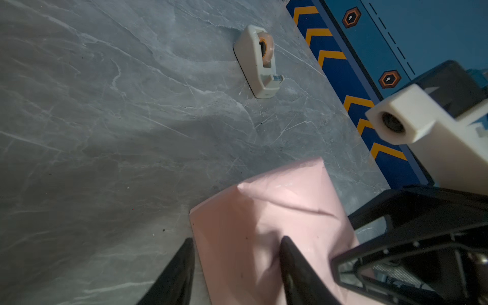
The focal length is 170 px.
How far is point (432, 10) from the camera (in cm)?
39.6
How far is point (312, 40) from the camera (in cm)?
57.8
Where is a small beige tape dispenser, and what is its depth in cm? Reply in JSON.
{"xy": [260, 60], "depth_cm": 30.6}
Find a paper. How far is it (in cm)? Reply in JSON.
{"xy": [263, 224], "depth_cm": 8.9}
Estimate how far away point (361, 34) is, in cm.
48.8
